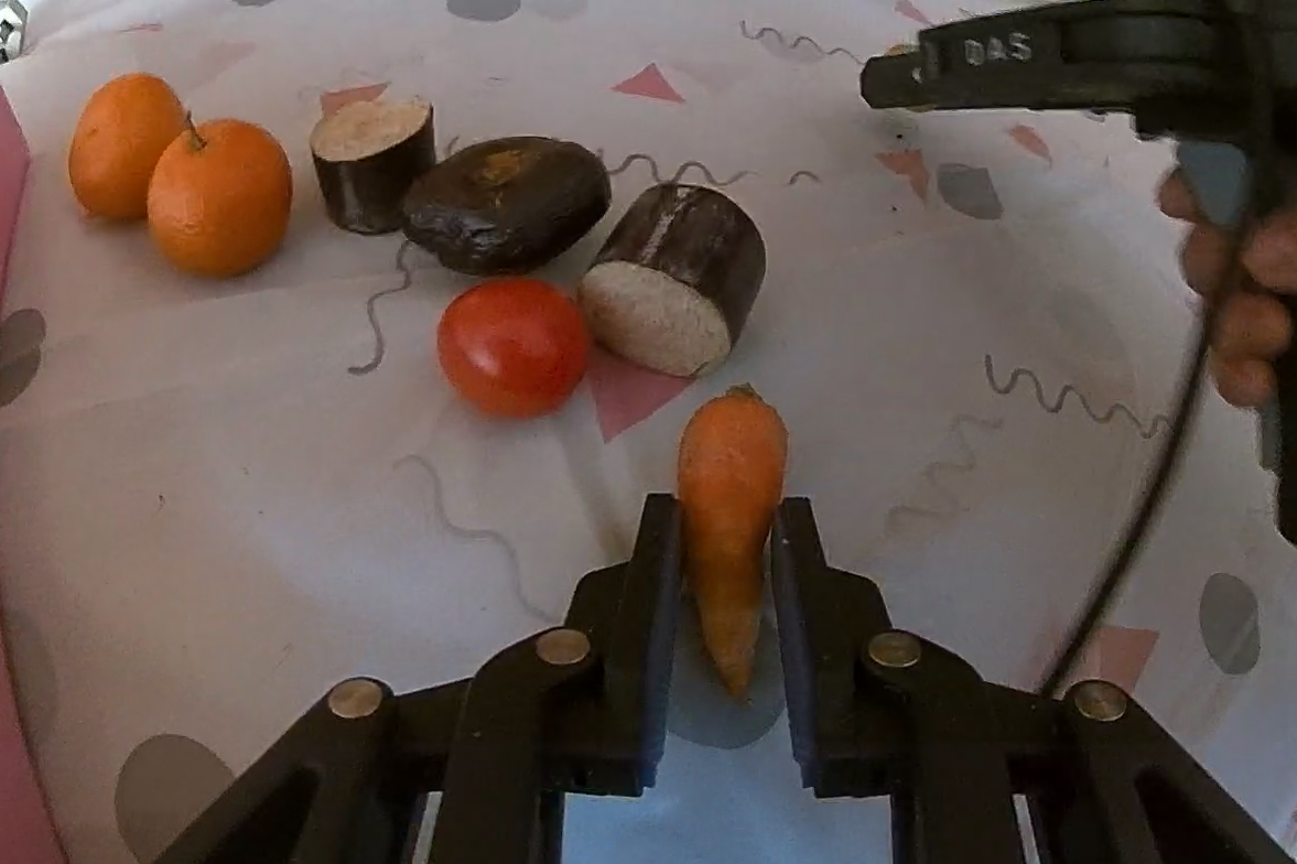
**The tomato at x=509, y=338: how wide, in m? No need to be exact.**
0.03

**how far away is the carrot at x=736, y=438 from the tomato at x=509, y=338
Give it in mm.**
46

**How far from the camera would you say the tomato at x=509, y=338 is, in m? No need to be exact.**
0.12

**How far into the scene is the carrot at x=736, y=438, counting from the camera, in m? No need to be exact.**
0.12

